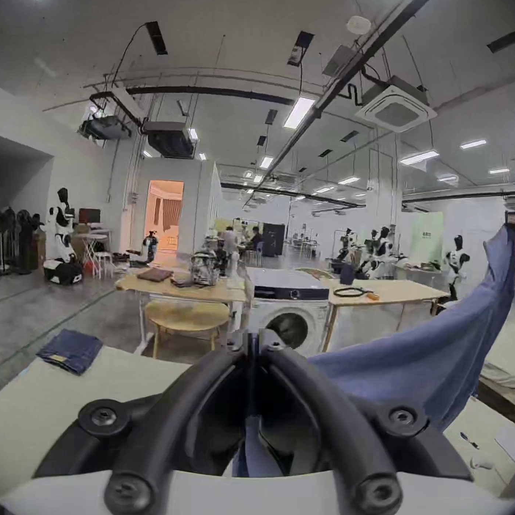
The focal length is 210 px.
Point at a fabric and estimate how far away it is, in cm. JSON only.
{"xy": [170, 206], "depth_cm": 628.8}
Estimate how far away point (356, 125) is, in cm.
608.4
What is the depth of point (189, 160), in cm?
601.5
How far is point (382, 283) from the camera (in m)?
2.228
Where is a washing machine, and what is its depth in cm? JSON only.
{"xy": [287, 300], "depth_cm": 141.9}
